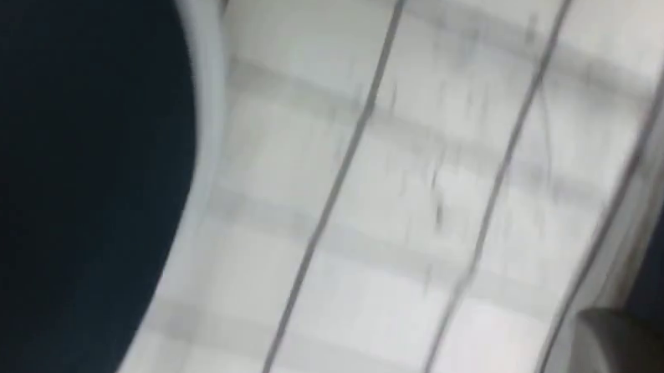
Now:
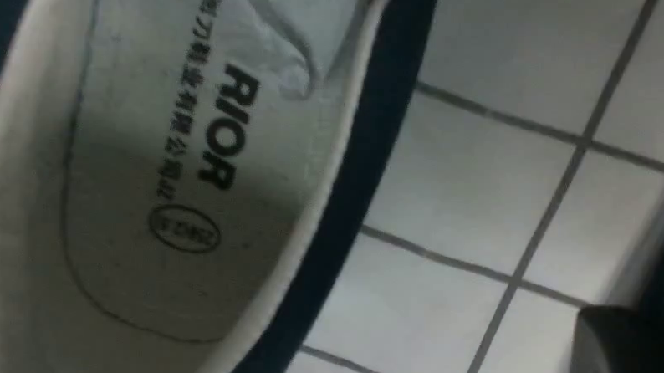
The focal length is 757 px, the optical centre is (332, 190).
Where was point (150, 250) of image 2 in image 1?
out of view
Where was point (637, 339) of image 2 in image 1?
on the gripper
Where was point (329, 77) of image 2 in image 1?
out of view
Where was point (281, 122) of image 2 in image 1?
out of view
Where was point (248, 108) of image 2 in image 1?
out of view
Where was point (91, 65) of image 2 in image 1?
out of view
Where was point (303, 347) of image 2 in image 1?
out of view
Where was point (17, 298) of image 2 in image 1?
out of view
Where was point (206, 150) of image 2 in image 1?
out of view
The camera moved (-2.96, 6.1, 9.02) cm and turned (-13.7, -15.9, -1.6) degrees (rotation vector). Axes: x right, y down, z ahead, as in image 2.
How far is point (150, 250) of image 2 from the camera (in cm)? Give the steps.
Same point in image 1: out of view, so can't triangulate
Estimated depth ≈ 17.4 cm
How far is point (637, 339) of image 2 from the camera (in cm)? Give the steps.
Same point in image 1: it moves with the camera, so can't triangulate
Estimated depth ≈ 9.9 cm
